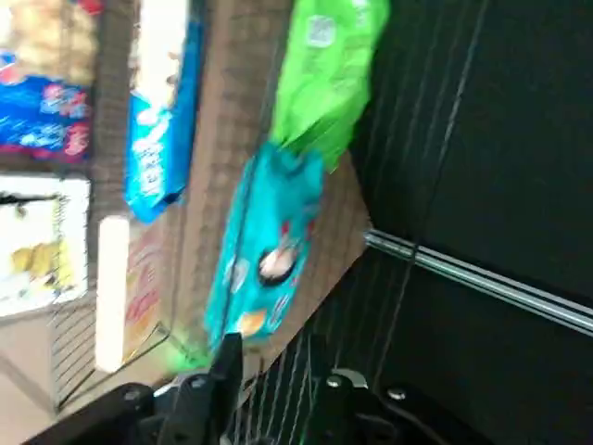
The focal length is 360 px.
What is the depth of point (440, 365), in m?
0.785
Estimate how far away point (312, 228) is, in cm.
22.6
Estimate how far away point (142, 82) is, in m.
0.306
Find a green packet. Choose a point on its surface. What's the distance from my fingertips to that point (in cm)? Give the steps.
Where the fingertips would meet: pixel (278, 349), depth ≈ 15.6 cm
Green packet: pixel (321, 95), depth ≈ 20.3 cm
Forward = object depth − fingertip depth = 20.3 − 15.6 = 4.7 cm
Right of the fingertips ≈ 2.2 cm
Down from the fingertips ≈ -12.8 cm
Straight-line distance = √(forward² + right² + down²) = √(4.7² + 2.2² + (-12.8)²) = 13.8 cm
